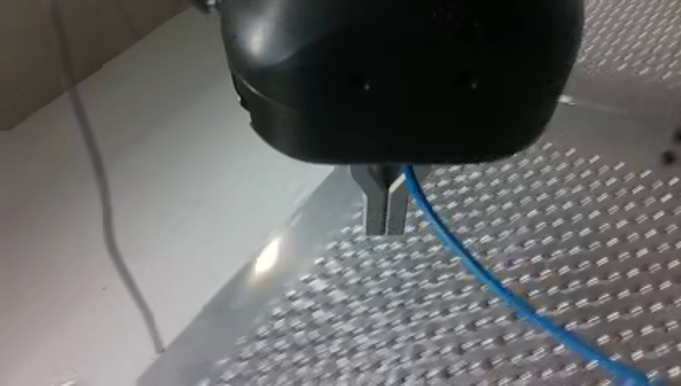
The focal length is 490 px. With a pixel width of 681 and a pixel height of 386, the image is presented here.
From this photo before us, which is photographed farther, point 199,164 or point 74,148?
point 74,148

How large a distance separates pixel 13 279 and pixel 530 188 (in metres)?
0.495

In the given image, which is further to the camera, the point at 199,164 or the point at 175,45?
the point at 175,45

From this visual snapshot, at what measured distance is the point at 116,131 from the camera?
63.0cm

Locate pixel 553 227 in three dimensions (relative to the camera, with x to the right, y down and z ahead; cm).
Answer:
(16.0, 1.5, 37.7)

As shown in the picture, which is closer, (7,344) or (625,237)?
(625,237)

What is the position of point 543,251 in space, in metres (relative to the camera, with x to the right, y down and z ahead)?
(0.147, 0.032, 0.365)

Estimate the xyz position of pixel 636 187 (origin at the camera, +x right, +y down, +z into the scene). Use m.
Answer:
(0.229, -0.016, 0.385)

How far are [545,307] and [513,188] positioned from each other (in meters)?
0.113

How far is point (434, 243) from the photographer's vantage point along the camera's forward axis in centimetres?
39.1

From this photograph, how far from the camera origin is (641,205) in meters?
0.374

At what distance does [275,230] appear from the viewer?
0.439 metres

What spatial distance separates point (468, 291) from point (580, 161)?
0.526 feet

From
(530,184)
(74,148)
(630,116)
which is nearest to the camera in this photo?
(530,184)

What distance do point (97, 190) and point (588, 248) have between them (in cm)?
49.7

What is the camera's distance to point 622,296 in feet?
1.078

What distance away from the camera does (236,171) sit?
1.662 ft

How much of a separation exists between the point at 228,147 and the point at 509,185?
11.84 inches

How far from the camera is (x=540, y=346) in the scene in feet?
1.044

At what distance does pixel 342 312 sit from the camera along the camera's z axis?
36.7cm

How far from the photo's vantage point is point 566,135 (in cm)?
43.9

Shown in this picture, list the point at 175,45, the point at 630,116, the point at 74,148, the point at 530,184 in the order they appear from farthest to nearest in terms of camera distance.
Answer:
the point at 175,45, the point at 74,148, the point at 630,116, the point at 530,184

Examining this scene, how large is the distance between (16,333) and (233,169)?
0.244m
